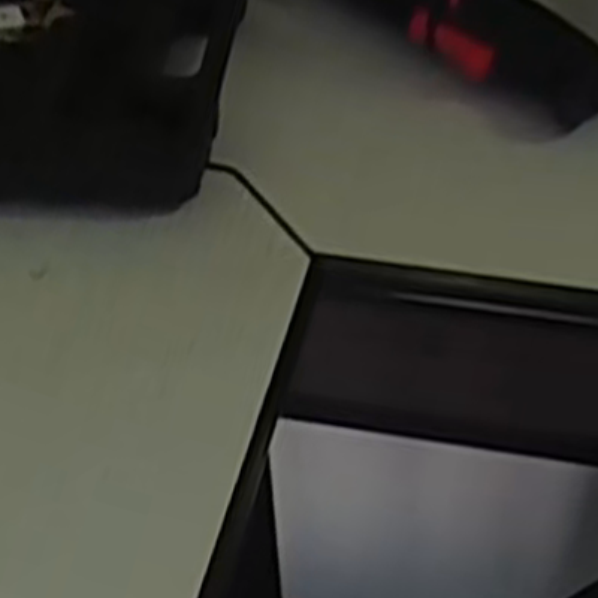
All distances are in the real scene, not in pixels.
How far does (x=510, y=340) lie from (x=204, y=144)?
162 mm

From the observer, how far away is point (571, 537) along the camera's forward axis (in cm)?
64.5

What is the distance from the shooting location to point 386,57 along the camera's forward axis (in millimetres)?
584

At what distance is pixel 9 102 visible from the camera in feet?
1.848

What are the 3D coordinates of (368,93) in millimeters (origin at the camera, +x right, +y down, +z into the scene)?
(34, -99, 577)

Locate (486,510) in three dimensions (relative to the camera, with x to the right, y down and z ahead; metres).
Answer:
(0.104, 0.118, 0.647)

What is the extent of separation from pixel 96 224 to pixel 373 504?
0.827 ft

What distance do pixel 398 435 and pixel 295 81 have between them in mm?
188

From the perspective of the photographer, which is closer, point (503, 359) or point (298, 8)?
point (503, 359)

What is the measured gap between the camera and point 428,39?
57.1 centimetres

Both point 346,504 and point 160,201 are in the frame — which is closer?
point 160,201

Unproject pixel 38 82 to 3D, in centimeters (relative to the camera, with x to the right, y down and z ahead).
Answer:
(-12.4, -10.2, 56.9)

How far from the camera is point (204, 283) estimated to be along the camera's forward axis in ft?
1.632

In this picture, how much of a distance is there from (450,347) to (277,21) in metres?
0.197

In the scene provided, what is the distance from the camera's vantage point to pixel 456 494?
64.3cm

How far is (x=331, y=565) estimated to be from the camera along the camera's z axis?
28.44 inches

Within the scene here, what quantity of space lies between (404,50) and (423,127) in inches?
1.75

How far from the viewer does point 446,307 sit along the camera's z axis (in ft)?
1.625

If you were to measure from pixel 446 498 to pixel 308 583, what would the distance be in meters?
0.142

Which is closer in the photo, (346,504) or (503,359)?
(503,359)

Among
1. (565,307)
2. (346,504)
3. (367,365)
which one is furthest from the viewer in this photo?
(346,504)

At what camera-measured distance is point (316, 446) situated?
2.097 ft

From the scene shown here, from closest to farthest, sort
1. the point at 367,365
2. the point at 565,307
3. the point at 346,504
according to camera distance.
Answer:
the point at 565,307 → the point at 367,365 → the point at 346,504
